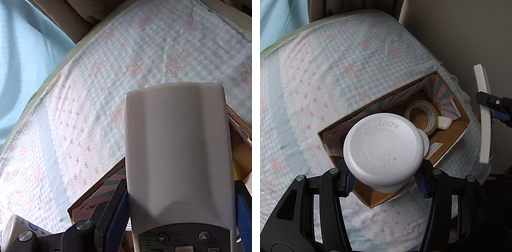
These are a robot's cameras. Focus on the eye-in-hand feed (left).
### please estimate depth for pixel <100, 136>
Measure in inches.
Its depth is about 19.1 in.

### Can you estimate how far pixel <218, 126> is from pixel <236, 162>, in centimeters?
My estimate is 22.4 cm.

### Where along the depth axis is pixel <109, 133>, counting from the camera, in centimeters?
Roughly 46.8 cm.

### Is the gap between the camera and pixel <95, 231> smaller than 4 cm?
nope

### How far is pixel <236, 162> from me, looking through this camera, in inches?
The depth is 10.9 in.

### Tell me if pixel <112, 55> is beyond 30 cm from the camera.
yep

